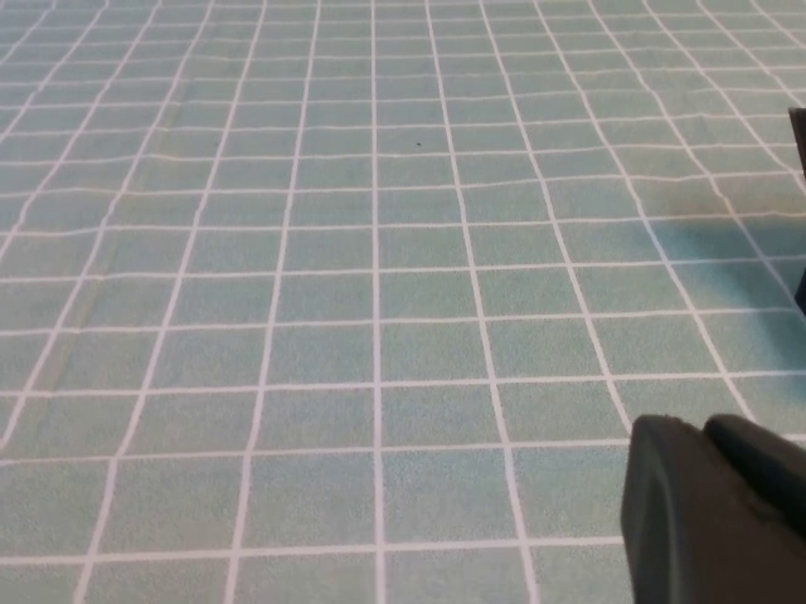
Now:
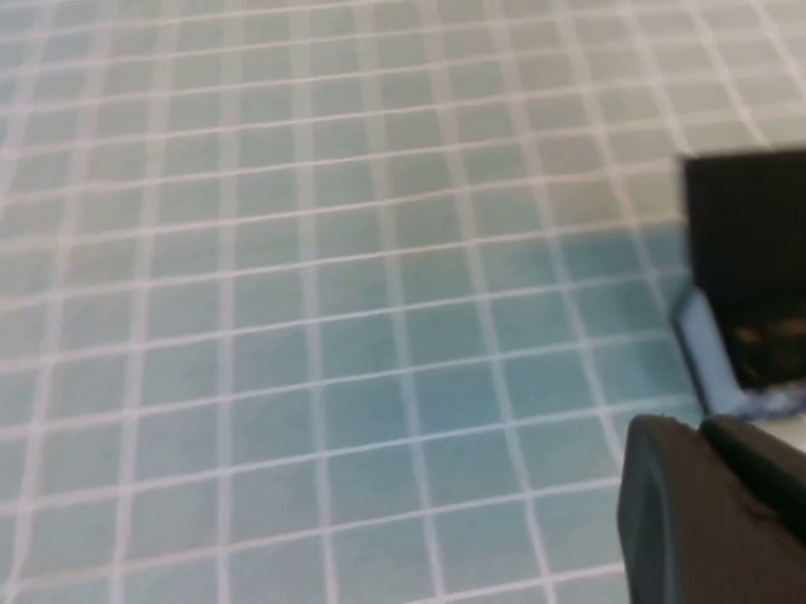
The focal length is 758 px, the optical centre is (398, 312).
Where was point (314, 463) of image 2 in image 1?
[368, 391]
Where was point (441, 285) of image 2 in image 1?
[523, 252]
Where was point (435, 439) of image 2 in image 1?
[514, 381]
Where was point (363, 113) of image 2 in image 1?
[443, 126]
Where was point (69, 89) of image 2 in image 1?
[154, 93]
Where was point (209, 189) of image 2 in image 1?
[280, 167]
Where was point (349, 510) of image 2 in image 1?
[407, 438]
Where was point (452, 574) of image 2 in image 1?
[537, 513]
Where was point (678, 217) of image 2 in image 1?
[785, 217]
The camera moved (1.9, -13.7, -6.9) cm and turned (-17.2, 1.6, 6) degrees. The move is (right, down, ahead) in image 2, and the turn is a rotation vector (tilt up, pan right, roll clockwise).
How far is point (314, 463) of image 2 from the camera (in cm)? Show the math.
Match in image 1: (368, 391)
Lens distortion: small
Corrected for the turn = (368, 391) rotated by (17.2, -1.6, -6) degrees = (343, 166)
Shift in y = 166 − 463 = -297 px
Pixels from centre = 166 − 312 = -146 px
Depth = (focal length × move down − pixels from centre × move ahead) ÷ shift = (758 × (-13.7) − (-146) × (-6.9)) ÷ (-297) = (-10384.6 − 1007.4) ÷ (-297) = -11392 ÷ (-297) = 38.4 cm
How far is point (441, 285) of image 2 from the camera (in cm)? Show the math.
Match in image 1: (523, 252)
Lens distortion: small
Corrected for the turn = (523, 252) rotated by (17.2, -1.6, -6) degrees = (490, -2)
Shift in y = -2 − 285 = -287 px
Pixels from centre = -2 − 312 = -314 px
Depth = (focal length × move down − pixels from centre × move ahead) ÷ shift = (758 × (-13.7) − (-314) × (-6.9)) ÷ (-287) = (-10384.6 − 2166.6) ÷ (-287) = -12551.2 ÷ (-287) = 43.7 cm
